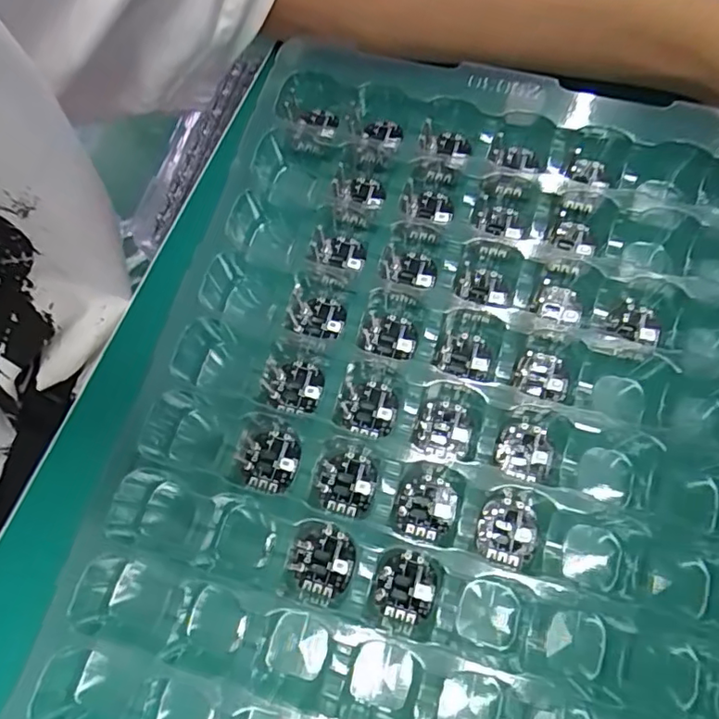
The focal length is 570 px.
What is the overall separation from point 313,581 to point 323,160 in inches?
7.17

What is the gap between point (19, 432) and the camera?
331 mm

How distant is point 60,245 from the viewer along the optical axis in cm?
29.0

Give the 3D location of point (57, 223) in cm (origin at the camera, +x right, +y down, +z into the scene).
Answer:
(-14.6, -6.6, 27.6)

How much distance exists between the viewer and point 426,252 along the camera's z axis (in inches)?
10.00

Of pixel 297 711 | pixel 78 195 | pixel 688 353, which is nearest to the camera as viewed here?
pixel 297 711

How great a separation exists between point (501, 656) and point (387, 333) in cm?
13.1

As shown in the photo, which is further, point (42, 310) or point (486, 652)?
point (42, 310)

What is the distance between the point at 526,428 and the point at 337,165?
0.446ft

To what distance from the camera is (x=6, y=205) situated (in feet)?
0.862

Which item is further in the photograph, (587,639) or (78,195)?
(78,195)

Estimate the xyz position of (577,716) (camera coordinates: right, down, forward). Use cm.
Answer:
(7.7, 12.6, 20.1)

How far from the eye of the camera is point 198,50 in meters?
0.263

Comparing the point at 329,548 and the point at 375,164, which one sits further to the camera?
the point at 375,164

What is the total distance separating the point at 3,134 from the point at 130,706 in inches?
8.87

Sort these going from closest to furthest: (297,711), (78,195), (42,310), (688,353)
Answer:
(297,711) → (688,353) → (78,195) → (42,310)

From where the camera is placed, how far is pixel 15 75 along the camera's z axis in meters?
0.213

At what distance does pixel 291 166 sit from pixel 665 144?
0.164 meters

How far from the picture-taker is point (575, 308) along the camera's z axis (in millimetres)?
243

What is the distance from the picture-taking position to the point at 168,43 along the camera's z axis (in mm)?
259

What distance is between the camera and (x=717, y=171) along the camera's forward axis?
0.787ft

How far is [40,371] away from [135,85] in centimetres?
16.8

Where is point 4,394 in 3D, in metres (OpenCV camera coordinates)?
(-0.192, 0.019, 0.308)
